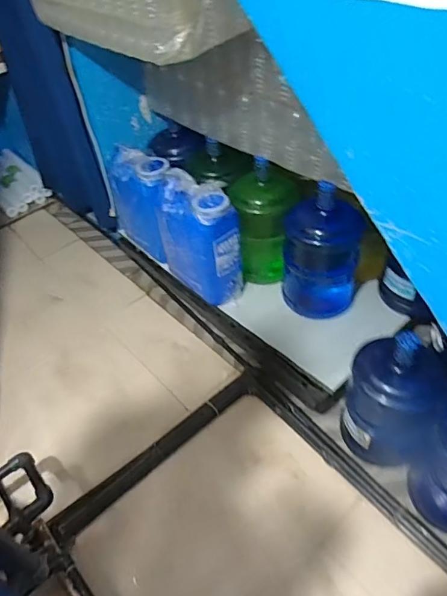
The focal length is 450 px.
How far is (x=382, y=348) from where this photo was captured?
124.6cm

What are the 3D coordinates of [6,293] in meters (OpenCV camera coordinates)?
(-1.024, -0.021, 2.140)

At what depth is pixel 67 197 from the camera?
251.5cm

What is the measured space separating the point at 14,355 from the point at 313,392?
121.3 centimetres

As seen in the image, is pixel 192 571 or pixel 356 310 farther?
pixel 356 310

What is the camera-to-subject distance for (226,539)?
1.406 m

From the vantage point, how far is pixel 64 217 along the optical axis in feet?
8.525

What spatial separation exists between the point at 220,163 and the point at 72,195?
1063mm

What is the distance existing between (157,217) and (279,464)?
0.974 meters

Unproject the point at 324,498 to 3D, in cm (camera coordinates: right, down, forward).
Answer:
(31.6, 62.8, 141.8)

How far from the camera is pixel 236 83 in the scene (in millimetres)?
1471

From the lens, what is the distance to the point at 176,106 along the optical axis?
177.7 cm

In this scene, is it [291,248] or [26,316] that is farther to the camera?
[26,316]

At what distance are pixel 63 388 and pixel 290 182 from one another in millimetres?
1160

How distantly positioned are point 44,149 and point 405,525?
2.245 metres

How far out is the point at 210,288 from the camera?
5.582 feet

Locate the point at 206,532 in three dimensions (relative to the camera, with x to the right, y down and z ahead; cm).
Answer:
(-5.2, 73.6, 141.9)

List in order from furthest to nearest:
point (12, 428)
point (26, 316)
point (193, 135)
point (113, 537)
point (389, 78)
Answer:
point (26, 316), point (193, 135), point (12, 428), point (113, 537), point (389, 78)

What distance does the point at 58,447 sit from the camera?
5.134 ft

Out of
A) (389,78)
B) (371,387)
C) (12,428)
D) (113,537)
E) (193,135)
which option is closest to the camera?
(389,78)

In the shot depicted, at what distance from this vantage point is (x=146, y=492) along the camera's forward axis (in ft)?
4.843

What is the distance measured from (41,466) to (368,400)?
3.491 ft

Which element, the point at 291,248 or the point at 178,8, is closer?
the point at 178,8
